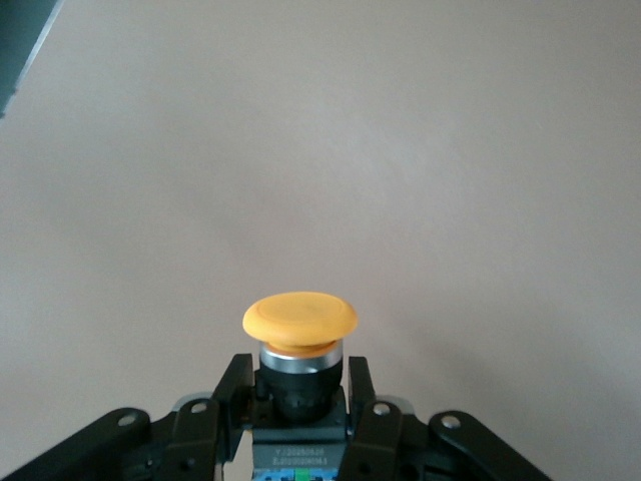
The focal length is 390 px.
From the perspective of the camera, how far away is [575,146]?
12.56 inches

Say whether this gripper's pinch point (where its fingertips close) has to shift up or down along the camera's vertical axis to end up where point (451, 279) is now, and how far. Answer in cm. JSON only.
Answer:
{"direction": "up", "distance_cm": 3.1}

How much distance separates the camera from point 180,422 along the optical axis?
11.1cm

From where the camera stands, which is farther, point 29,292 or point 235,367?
point 29,292

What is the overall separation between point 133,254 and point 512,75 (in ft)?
1.443

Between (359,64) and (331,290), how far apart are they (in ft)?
0.728

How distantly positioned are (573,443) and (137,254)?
0.477m

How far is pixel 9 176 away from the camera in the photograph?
1.731 feet

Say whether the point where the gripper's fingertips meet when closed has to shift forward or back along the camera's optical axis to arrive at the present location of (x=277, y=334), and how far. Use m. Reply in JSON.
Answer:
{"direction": "back", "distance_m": 0.043}

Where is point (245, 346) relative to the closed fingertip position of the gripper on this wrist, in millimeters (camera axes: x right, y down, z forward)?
(-73, 46, 251)

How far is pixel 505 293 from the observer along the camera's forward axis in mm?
336

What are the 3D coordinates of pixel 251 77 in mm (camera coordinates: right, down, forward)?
(-76, -178, 412)

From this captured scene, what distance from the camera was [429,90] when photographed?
35.5cm

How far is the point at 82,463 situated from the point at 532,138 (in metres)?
0.363

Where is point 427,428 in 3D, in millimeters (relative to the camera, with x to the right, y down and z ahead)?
(30, 54, 113)

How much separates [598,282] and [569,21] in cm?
21.7

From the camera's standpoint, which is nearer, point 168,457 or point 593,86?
point 168,457

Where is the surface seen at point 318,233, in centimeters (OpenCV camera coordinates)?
(-0.5, -1.1, 38.9)

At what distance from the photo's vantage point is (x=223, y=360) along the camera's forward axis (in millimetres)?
424

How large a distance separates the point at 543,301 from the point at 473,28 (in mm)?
247

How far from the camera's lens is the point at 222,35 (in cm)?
42.3

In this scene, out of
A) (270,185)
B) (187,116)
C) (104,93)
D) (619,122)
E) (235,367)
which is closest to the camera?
(235,367)

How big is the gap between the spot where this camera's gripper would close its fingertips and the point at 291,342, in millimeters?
55

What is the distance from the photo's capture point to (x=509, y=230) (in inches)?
13.19

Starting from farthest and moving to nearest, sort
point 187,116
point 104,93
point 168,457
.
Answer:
point 104,93 → point 187,116 → point 168,457

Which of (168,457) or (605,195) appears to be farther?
(605,195)

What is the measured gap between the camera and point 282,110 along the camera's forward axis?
401 millimetres
